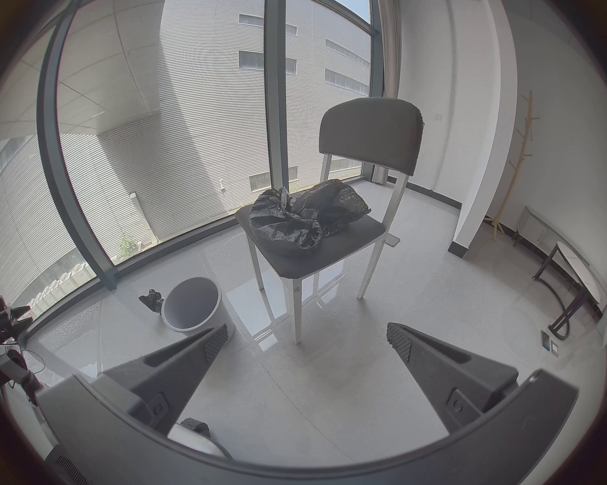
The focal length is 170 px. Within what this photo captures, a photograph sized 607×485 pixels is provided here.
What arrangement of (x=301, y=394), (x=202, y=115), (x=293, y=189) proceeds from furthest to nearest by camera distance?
1. (x=293, y=189)
2. (x=202, y=115)
3. (x=301, y=394)

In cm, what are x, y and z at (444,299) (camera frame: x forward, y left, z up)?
(68.6, -72.7, -29.7)

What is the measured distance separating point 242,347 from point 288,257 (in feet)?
1.560

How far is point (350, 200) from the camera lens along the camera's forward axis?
1.316 feet

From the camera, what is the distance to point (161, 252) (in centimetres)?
94.4

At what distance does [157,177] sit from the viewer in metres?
0.794

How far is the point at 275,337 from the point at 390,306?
528 millimetres

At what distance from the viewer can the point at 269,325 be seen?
64.4cm

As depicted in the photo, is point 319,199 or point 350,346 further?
point 350,346

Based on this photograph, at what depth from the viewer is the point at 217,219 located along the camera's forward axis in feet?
3.939

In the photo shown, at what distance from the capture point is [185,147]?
82.2 centimetres

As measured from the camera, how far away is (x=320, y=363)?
52.6 cm

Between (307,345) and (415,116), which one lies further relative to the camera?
(307,345)

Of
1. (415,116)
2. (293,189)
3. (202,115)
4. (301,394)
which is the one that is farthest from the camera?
(293,189)

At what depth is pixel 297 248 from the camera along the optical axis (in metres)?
0.339

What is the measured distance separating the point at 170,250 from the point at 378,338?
1.326 meters

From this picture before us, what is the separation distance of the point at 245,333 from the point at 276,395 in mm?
268

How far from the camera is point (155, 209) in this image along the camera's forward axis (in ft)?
2.849

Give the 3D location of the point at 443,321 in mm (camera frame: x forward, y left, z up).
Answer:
(602, -655, -368)

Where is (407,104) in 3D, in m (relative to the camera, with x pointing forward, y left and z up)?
(0.309, -0.265, 0.350)

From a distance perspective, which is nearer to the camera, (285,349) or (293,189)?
(285,349)

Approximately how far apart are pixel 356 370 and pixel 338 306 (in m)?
0.280

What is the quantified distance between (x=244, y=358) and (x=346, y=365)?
0.376m
